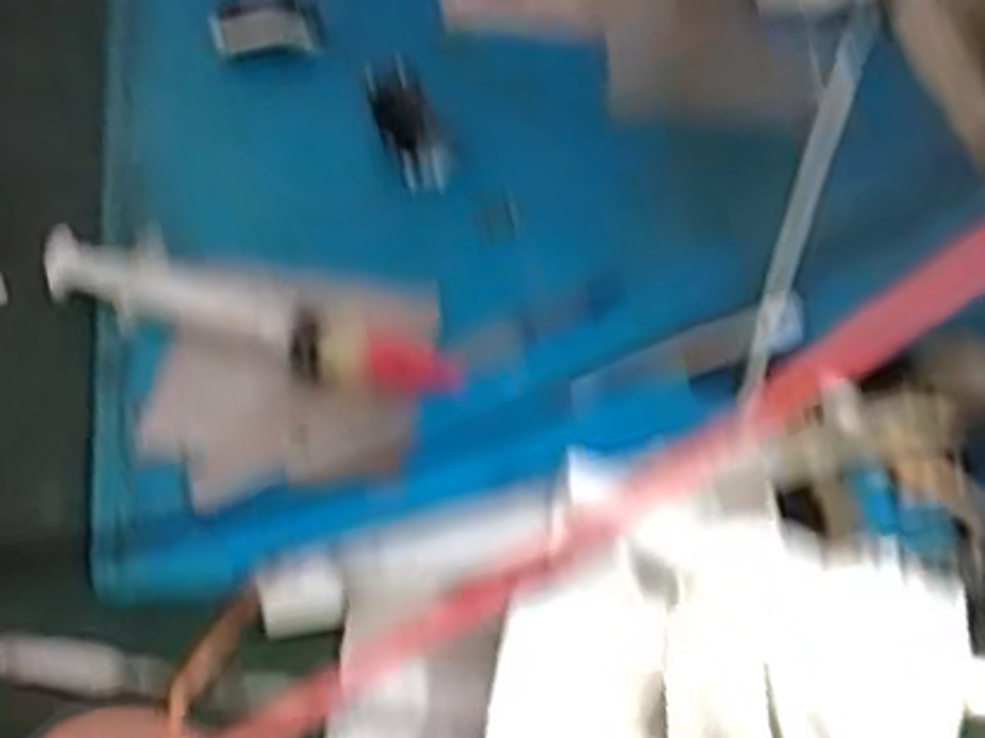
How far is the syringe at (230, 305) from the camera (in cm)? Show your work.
Endpoints: (44, 279), (447, 353)
Real size ≈ 10.7 cm
Size in pixels = √((447 − 44)² + (353 − 279)²) = 410 px
Focal length ≈ 1440 px
Depth = focal length × real size ÷ size in pixels = 1440 × 10.7 ÷ 410 = 37.6 cm
